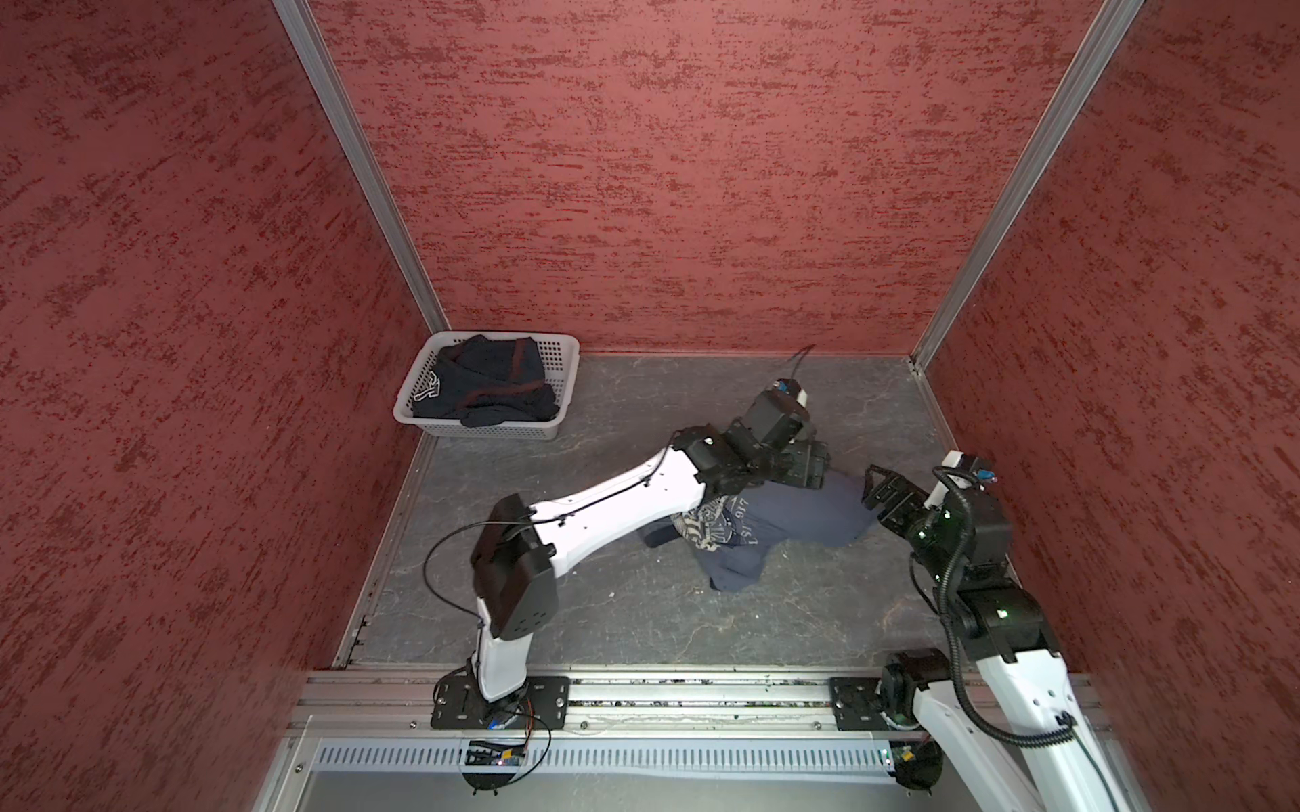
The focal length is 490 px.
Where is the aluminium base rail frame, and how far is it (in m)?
(771, 706), 0.768 m
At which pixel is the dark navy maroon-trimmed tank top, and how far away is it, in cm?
(480, 381), 107.5 cm
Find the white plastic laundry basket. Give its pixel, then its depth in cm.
(480, 384), 107.0 cm
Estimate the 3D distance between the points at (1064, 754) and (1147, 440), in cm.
48.3
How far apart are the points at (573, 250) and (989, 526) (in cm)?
87.2
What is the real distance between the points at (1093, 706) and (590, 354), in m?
1.163
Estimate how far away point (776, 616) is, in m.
0.845
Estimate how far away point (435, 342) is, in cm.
113.2
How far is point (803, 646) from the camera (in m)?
0.814
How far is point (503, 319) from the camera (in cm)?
119.1
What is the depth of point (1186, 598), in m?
0.637
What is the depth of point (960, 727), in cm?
58.5
